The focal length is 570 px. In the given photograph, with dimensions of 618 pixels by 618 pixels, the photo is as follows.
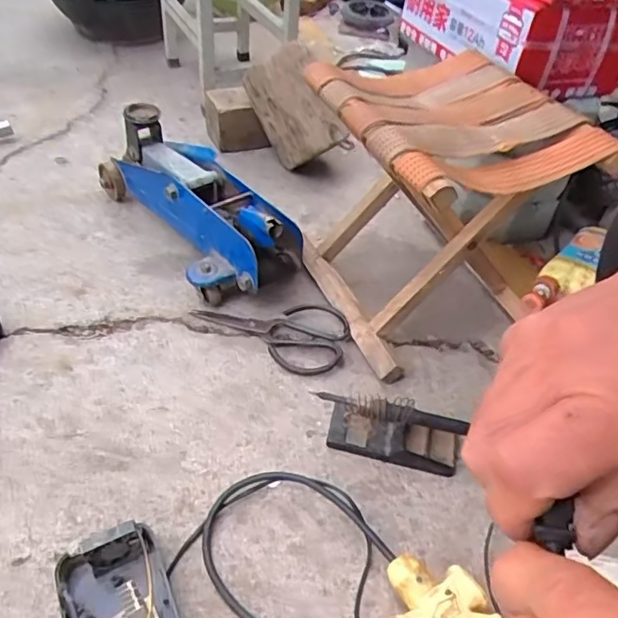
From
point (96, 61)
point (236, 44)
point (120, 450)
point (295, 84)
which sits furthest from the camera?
point (236, 44)

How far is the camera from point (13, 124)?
3.445 feet

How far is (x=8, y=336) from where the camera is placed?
2.399ft

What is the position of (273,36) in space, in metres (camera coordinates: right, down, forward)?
(-0.079, -0.609, 1.270)

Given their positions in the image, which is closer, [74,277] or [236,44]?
[74,277]

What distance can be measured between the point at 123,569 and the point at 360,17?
175.5cm

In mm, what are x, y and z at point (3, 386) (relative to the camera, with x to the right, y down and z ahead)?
(-366, 93, 681)

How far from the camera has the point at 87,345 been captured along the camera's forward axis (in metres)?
0.74

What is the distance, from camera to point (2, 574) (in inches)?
21.17

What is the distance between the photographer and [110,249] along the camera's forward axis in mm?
876

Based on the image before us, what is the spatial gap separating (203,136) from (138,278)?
45.9 centimetres

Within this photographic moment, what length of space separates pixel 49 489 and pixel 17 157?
2.143 ft

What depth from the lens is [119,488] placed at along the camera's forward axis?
0.60 metres

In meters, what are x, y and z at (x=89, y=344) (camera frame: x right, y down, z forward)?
(-0.285, 0.046, 0.741)

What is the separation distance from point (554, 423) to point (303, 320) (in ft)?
2.04

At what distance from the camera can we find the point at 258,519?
0.59 m

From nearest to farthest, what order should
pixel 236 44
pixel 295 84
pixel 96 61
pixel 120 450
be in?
pixel 120 450 < pixel 295 84 < pixel 96 61 < pixel 236 44

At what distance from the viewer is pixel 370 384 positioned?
2.369 feet

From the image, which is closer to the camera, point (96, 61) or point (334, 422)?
point (334, 422)

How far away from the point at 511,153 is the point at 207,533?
1.720 feet

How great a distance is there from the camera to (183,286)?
824 mm

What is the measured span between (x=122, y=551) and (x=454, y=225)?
0.52m

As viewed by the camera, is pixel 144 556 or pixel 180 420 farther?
pixel 180 420
